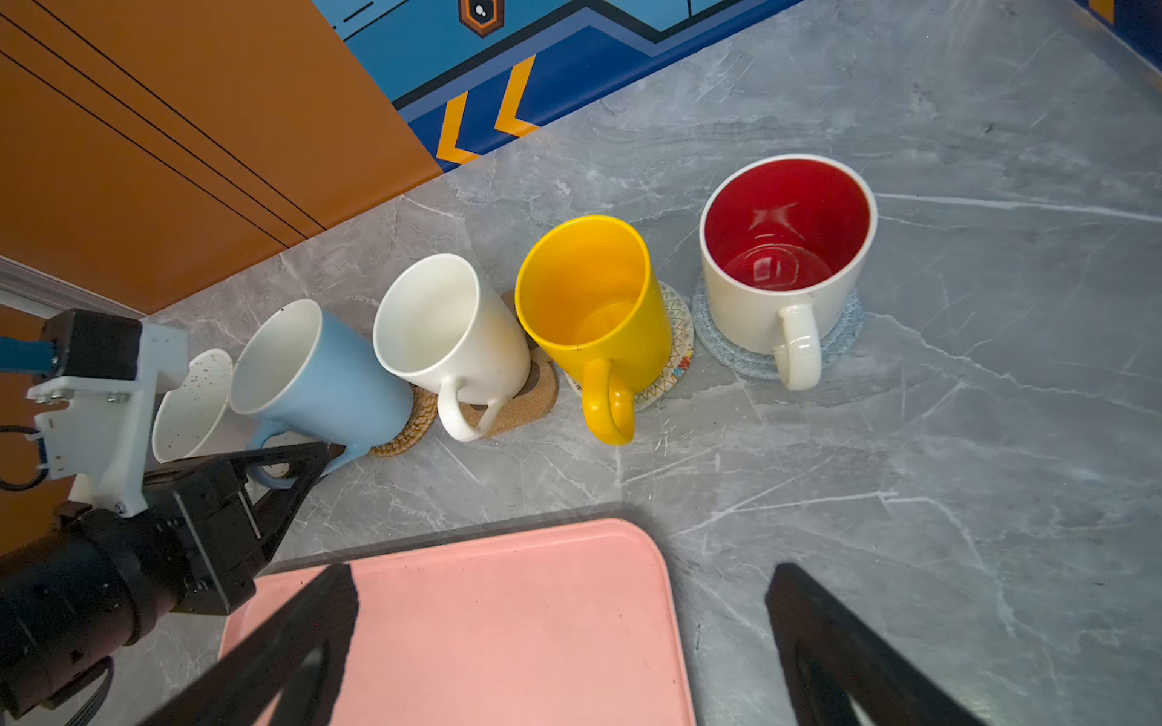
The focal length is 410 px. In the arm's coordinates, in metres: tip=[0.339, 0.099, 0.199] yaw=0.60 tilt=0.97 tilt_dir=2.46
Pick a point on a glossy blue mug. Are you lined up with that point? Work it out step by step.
Glossy blue mug: pixel (328, 376)
Spot straight below the gripper: (679, 567)
Offset right in the image ≈ -0.208 m
Offset up in the image ≈ 0.112 m
Image right, in the arm's axes = (cos(yaw), sin(yaw)) = (cos(0.60), sin(0.60)) = (0.825, 0.565)
Image up, in the arm's axes = (-sin(yaw), cos(yaw)) = (-0.565, 0.825)
Move = offset right × image right + offset up × image up = -0.208 × (0.825, 0.565) + 0.112 × (-0.565, 0.825) = (-0.235, -0.025) m
Goal = tip + move = (0.339, 0.099) + (-0.235, -0.025) = (0.104, 0.074) m
Distance to move = √((-0.235)² + (-0.025)²) = 0.236 m
Lined up (within 0.02 m)? 0.236 ≥ 0.02, so no
